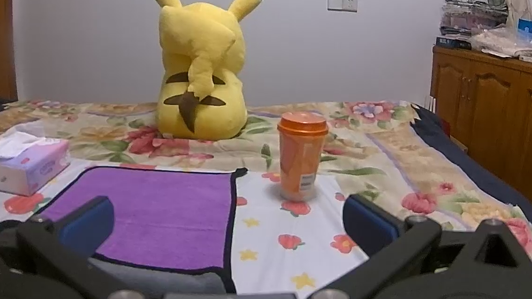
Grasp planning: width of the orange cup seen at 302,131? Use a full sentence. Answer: Width-wise, the orange cup seen at 302,131 comes in at 6.3 centimeters.
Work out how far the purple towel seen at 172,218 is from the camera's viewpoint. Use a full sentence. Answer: Seen from the camera, the purple towel seen at 172,218 lies at a depth of 47.2 centimeters.
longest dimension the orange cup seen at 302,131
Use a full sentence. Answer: In the real world, the longest dimension of the orange cup seen at 302,131 is about 14.2 centimeters.
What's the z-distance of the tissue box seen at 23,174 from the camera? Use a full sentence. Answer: The camera is separated from the tissue box seen at 23,174 by 48.9 centimeters.
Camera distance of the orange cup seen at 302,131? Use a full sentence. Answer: In camera coordinates, the orange cup seen at 302,131 has a depth of 50.6 centimeters.
